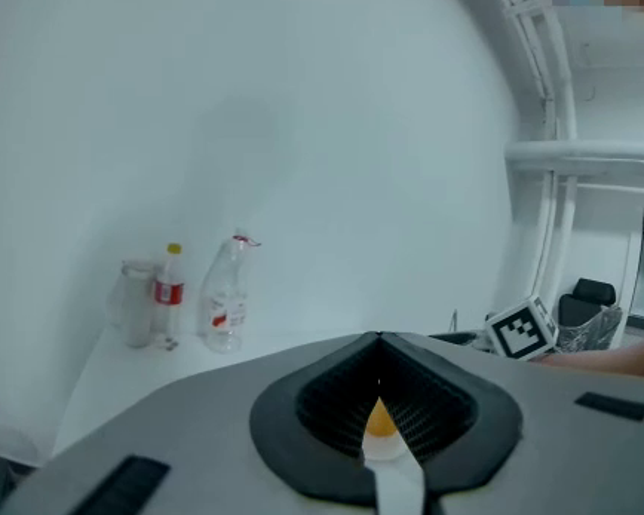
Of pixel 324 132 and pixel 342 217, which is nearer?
pixel 324 132

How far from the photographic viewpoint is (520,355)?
7.23 inches

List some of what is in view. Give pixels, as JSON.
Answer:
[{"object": "food", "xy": [379, 419]}]

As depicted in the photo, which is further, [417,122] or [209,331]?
[417,122]

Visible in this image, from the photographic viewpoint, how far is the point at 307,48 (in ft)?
1.75

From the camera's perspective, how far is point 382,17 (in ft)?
1.92

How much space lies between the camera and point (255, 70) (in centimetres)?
50.2

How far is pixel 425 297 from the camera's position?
3.665 ft

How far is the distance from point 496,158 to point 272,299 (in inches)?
69.02

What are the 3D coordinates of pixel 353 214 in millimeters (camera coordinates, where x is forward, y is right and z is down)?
(784, 111, -153)

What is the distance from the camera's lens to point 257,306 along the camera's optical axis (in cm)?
69.1

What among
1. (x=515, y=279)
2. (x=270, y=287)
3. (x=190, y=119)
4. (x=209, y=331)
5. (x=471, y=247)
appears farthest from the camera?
(x=515, y=279)

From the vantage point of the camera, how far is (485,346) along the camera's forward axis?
0.23 m

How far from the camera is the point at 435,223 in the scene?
1022 mm

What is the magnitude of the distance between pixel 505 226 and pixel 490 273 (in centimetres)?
46.7

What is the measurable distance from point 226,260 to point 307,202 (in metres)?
0.29

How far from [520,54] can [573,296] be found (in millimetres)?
2300

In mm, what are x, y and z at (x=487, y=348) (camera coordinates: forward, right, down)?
(231, 203, 126)
